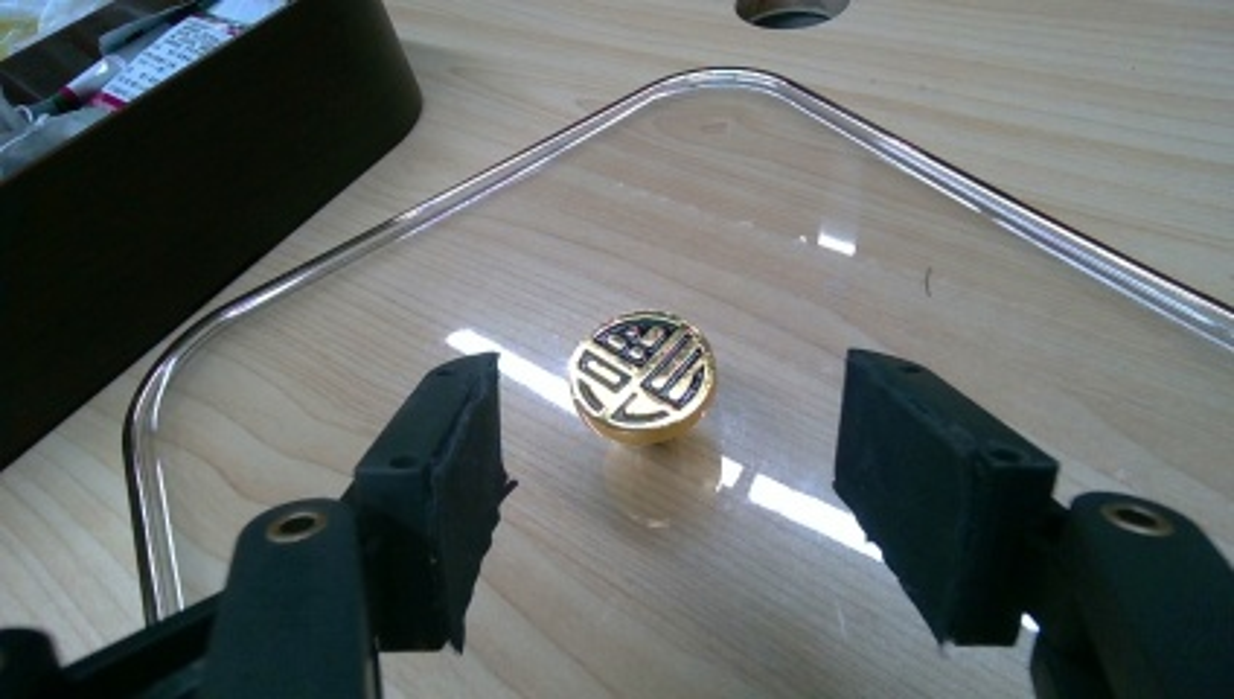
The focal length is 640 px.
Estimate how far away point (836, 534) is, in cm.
14.2
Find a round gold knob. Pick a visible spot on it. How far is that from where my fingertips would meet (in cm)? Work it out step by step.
Where the fingertips would meet: at (666, 386), depth ≈ 11.2 cm
Round gold knob: at (644, 359), depth ≈ 14.2 cm
Ahead = object depth − fingertip depth = 14.2 − 11.2 = 3.0 cm
Right of the fingertips ≈ -0.2 cm
Down from the fingertips ≈ -0.4 cm
Total distance = √(ahead² + right² + down²) = √(3.0² + (-0.2)² + (-0.4)²) = 3.0 cm
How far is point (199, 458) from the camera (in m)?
0.183
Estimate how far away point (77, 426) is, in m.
0.197
